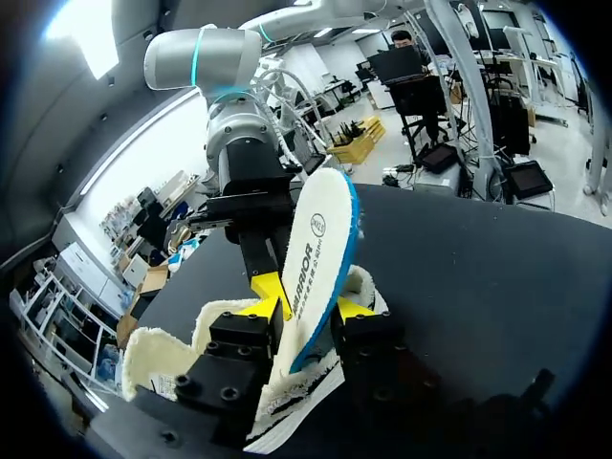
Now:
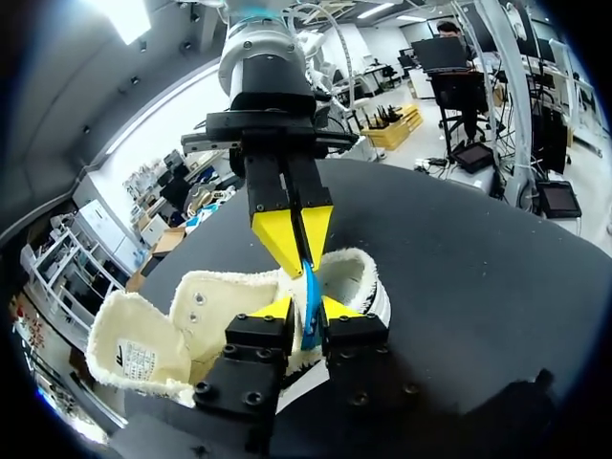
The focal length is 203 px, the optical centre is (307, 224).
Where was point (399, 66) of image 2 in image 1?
[357, 80]
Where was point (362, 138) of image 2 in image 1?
[329, 156]
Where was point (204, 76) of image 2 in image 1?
[170, 110]
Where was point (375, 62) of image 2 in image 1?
[334, 79]
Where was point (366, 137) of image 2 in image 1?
[332, 155]
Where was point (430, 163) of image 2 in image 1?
[398, 171]
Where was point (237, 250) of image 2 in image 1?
[229, 280]
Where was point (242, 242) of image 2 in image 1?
[232, 272]
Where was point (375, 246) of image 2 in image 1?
[354, 257]
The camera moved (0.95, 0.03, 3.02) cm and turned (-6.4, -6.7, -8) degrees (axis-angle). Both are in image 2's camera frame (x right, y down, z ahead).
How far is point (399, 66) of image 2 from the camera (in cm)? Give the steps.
Match in image 1: (357, 80)
Lens distortion: too large to triangulate
Estimated depth ≈ 440.9 cm
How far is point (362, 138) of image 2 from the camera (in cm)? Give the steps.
Match in image 1: (329, 156)
Lens distortion: too large to triangulate
Estimated depth ≈ 170.4 cm
